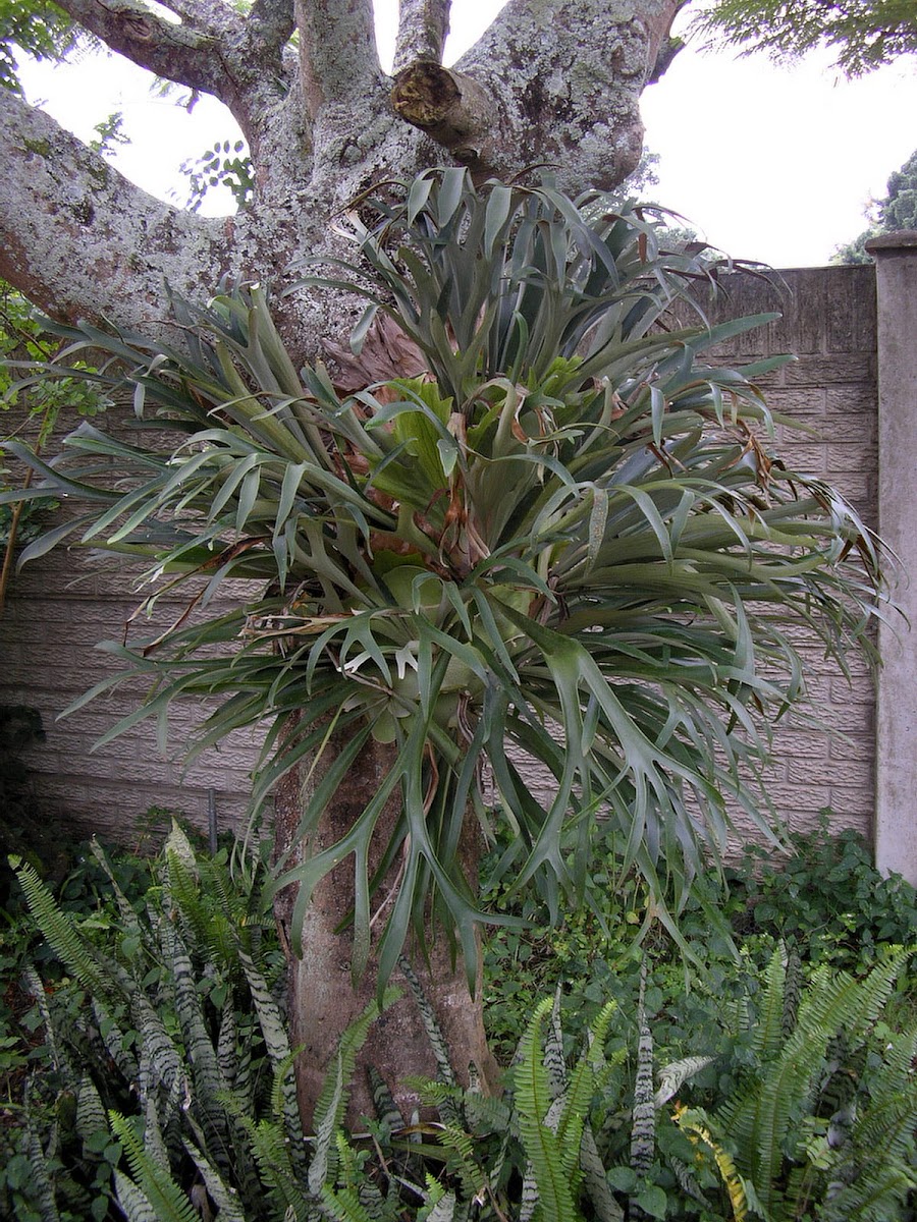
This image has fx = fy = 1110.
If I'm looking through this camera, how far away is the tree trunk? No need to be exact.
2.1 m

For a 0.13 m opening, is the tree trunk narrow enough?
no

